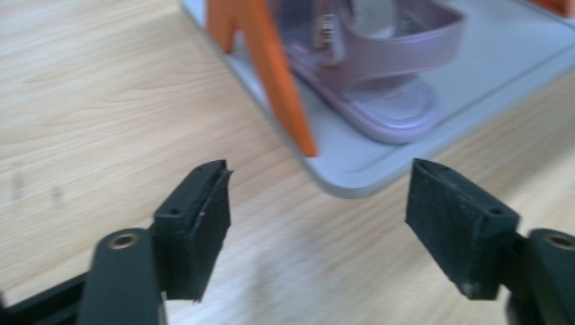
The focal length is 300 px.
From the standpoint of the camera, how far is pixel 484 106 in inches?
7.00

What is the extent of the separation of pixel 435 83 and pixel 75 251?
0.233 metres

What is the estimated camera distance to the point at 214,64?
224mm

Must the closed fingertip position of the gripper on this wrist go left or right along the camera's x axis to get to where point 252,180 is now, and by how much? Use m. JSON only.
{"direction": "left", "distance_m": 0.029}

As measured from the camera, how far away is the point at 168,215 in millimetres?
68

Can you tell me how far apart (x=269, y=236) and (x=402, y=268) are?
6.6cm

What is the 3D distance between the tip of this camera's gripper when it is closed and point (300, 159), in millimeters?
55

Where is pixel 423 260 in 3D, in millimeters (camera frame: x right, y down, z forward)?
(65, 47, 141)

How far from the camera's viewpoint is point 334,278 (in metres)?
0.138

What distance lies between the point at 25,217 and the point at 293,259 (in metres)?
0.149

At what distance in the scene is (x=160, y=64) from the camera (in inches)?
8.95

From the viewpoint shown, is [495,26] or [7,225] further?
[495,26]

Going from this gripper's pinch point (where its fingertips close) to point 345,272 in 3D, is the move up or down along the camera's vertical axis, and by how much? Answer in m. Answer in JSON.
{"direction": "down", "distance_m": 0.045}

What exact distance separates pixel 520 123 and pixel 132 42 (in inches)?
11.51

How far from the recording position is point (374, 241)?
14.6cm

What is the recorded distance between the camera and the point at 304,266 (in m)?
0.141

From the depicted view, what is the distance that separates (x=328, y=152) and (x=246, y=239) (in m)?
0.065

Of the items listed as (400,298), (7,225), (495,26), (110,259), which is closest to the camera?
(110,259)

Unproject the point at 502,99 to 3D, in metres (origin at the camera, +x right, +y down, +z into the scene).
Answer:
(0.132, -0.039, 0.179)

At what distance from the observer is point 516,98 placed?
18.4 cm

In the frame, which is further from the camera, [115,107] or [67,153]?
[115,107]

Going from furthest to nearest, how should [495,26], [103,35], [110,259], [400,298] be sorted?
1. [103,35]
2. [495,26]
3. [400,298]
4. [110,259]

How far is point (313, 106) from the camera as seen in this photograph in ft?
0.608

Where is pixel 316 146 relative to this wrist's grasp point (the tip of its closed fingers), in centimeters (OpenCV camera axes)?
(0.6, -1.6, 4.5)

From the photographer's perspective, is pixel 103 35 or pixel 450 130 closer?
pixel 450 130

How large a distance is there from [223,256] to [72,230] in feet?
0.275

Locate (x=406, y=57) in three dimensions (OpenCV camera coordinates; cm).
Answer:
(5.3, -4.7, 13.1)
